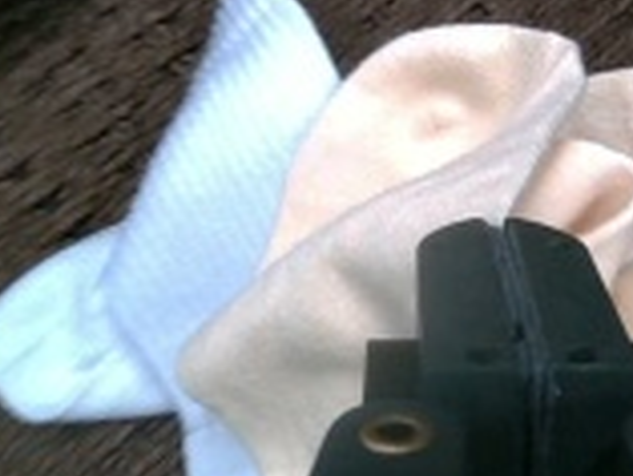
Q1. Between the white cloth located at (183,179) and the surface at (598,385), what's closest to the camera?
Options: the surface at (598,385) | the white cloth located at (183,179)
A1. the surface at (598,385)

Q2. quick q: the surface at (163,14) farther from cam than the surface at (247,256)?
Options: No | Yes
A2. Yes

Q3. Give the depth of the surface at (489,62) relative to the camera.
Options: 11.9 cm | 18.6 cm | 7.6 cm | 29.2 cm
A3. 18.6 cm

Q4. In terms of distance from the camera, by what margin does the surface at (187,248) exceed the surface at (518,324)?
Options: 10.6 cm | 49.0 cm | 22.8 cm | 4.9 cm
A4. 10.6 cm

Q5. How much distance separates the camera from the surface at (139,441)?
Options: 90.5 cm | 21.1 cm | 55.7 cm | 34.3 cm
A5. 21.1 cm

